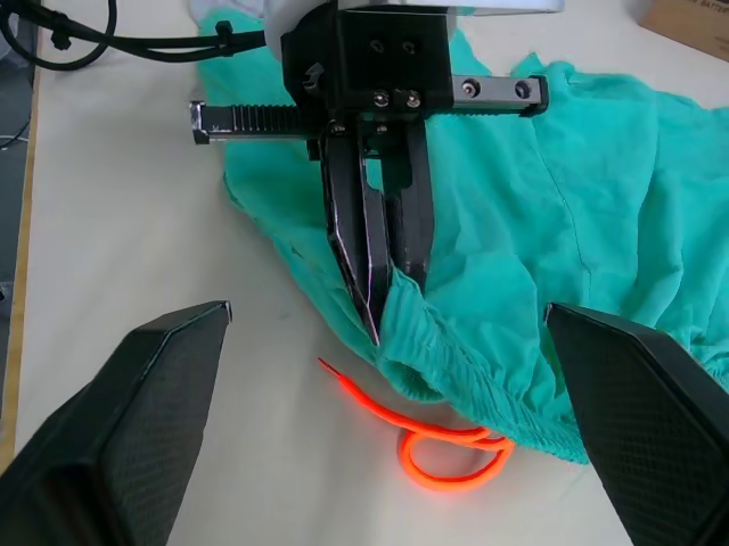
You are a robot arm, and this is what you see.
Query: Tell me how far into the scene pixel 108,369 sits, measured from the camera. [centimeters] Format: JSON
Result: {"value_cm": 7}
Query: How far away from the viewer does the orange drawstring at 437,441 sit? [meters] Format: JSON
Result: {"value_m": 0.18}
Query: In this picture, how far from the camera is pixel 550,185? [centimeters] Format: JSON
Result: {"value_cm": 28}
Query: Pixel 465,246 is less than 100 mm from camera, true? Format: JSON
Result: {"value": false}
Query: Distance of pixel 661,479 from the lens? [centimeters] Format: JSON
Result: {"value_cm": 6}
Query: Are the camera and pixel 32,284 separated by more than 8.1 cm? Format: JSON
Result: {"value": true}
